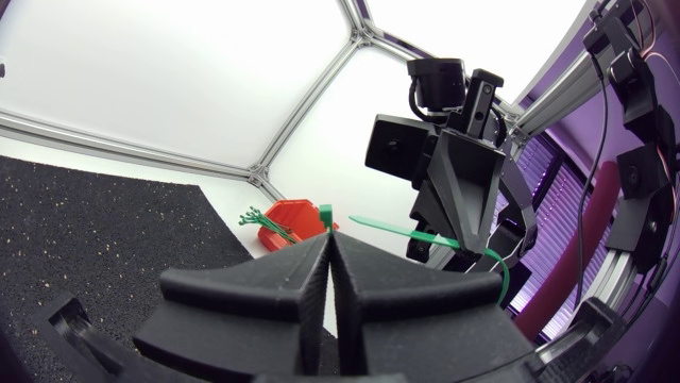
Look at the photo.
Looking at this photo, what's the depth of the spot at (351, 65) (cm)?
Roughly 91.9 cm.

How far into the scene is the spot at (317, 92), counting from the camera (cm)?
I'd estimate 92.0 cm.

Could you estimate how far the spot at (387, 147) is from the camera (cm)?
Depth: 19.1 cm.

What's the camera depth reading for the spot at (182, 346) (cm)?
Maybe 2.6 cm.

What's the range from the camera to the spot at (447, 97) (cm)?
Estimated at 22.3 cm.

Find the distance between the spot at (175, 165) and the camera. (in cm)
That's 59.4 cm.

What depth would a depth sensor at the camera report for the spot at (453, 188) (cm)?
Maybe 11.6 cm.

